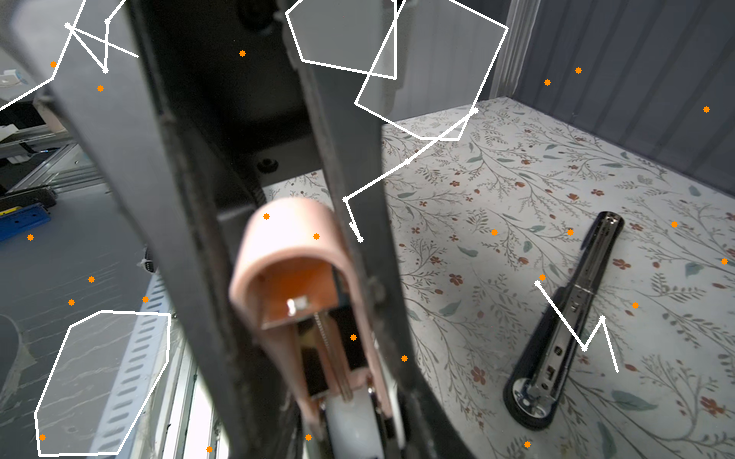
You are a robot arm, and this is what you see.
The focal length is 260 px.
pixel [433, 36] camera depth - 62.4 cm
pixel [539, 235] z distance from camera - 36.0 cm
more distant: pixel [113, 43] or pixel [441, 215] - Pixel [441, 215]
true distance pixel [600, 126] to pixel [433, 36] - 41.5 cm
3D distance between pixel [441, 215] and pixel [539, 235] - 13.4 cm
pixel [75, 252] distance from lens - 42.9 cm
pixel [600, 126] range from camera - 55.3 cm
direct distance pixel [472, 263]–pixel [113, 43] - 36.3 cm
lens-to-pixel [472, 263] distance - 33.9 cm
